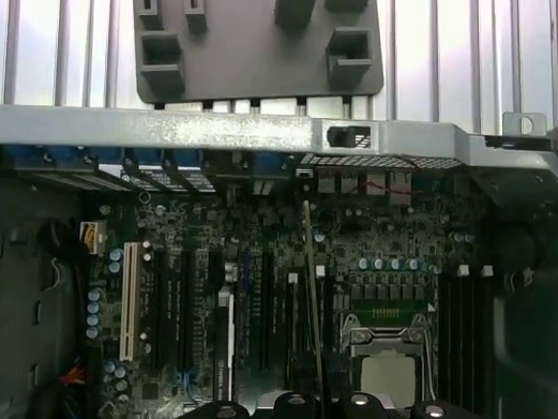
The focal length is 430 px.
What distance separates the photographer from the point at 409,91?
1.214 feet

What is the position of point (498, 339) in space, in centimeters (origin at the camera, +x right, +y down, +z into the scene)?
(18.0, 10.6, 33.8)

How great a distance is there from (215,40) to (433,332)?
0.300m

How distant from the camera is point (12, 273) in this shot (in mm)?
236

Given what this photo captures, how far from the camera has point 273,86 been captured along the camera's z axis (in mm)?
357

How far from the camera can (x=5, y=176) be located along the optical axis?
8.90 inches

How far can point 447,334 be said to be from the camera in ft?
1.107

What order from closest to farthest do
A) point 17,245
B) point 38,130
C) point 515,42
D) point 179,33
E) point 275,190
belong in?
1. point 38,130
2. point 17,245
3. point 275,190
4. point 179,33
5. point 515,42

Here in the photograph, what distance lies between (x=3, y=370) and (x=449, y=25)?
422mm

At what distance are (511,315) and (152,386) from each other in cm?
28.3

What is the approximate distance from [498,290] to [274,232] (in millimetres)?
189

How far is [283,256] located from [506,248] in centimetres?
17.5

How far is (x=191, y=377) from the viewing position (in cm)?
32.2

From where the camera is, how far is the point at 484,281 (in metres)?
0.340

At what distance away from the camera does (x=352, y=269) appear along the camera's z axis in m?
0.337

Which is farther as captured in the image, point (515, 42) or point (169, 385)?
point (515, 42)

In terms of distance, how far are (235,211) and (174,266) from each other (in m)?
0.063

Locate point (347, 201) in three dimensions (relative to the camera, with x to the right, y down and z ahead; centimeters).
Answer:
(5.5, -0.6, 34.0)

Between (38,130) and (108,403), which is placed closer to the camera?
(38,130)

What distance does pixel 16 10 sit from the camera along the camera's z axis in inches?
13.90

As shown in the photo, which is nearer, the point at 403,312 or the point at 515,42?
the point at 403,312

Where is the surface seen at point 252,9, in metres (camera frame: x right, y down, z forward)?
(-0.023, -0.170, 0.359)

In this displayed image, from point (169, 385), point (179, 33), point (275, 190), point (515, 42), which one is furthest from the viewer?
point (515, 42)
